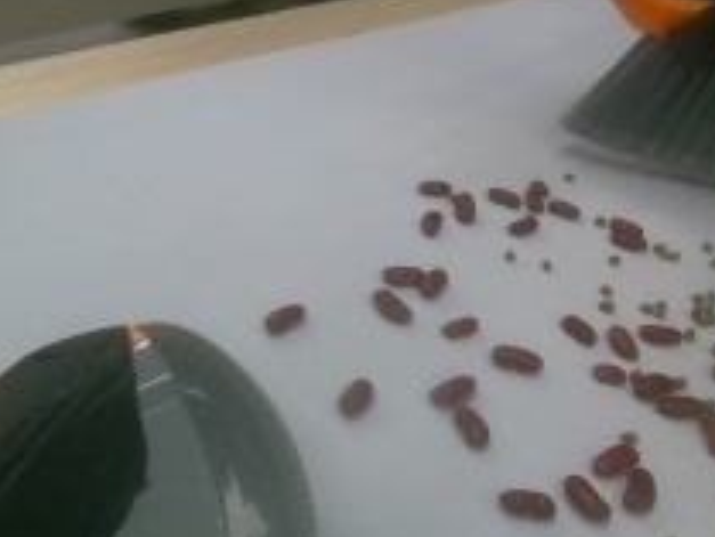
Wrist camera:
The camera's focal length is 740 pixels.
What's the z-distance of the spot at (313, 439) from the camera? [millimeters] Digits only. 221
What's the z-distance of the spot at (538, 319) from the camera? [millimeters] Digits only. 273
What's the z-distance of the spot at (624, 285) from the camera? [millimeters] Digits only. 295
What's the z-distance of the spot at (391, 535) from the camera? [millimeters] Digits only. 196
